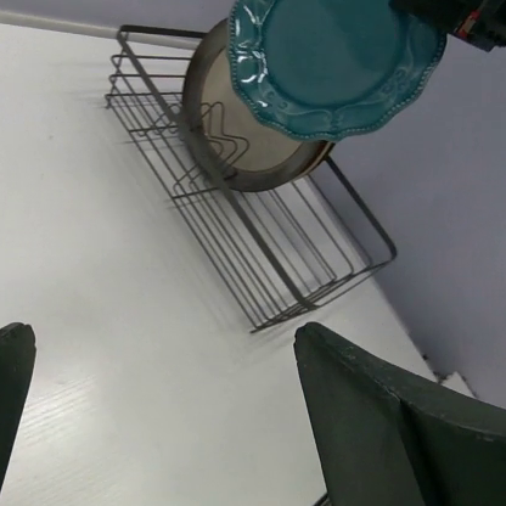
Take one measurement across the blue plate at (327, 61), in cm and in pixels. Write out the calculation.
Physical size ~ 19.2 cm
Opposite edges: (230, 58), (439, 58)
Size in the image = 439 - 230 = 209 px
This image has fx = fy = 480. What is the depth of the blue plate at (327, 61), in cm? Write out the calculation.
Distance = focal length * physical size / size in the image = 480 * 19.2 / 209 = 44.1 cm
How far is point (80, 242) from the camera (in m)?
0.509
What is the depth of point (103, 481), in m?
0.400
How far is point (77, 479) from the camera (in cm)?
38.9
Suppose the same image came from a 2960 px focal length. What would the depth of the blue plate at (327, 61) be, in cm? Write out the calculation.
Distance = focal length * physical size / size in the image = 2960 * 19.2 / 209 = 271.9 cm
